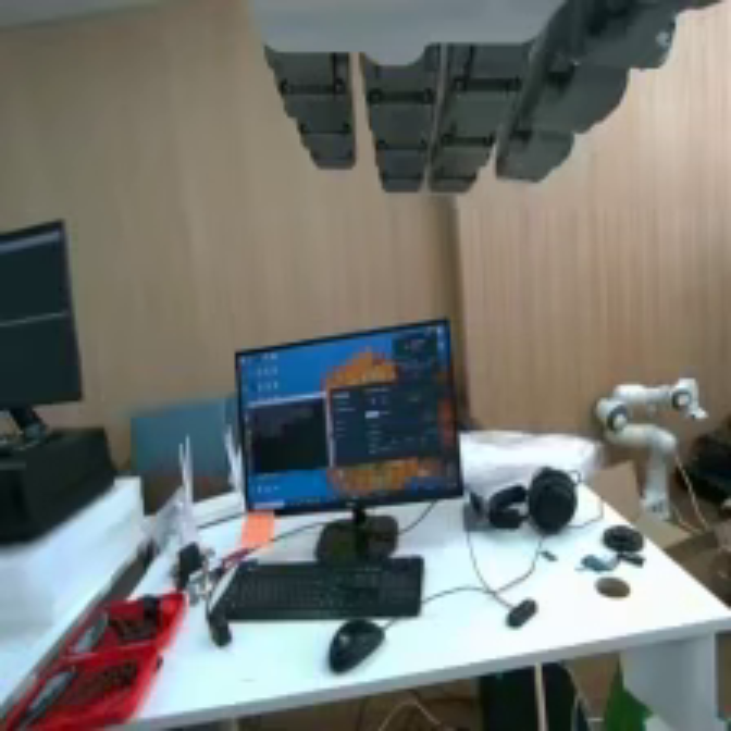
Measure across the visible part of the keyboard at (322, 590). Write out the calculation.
Actual size ≈ 43.1 cm
Endpoints: (223, 594), (418, 587)
Size in pixels = sqrt((418 - 223)^2 + (594 - 587)^2) = 195 px
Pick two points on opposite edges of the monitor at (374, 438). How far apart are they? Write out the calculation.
Actual size ≈ 53.0 cm
Endpoints: (242, 449), (453, 432)
Size in pixels = sqrt((453 - 242)^2 + (449 - 432)^2) = 212 px
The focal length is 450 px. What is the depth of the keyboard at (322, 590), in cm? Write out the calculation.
Distance from the camera = focal length * actual size / size in pixels = 450 * 43.1 / 195 = 99.5 cm
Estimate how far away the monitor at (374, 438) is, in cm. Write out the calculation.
Distance from the camera = focal length * actual size / size in pixels = 450 * 53.0 / 212 = 112.5 cm
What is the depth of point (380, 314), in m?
2.713
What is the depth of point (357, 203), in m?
2.647
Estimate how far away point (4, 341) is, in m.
1.087
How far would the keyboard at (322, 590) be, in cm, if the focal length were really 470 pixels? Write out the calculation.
Distance from the camera = focal length * actual size / size in pixels = 470 * 43.1 / 195 = 103.9 cm
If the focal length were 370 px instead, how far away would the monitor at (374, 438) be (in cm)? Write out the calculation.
Distance from the camera = focal length * actual size / size in pixels = 370 * 53.0 / 212 = 92.5 cm
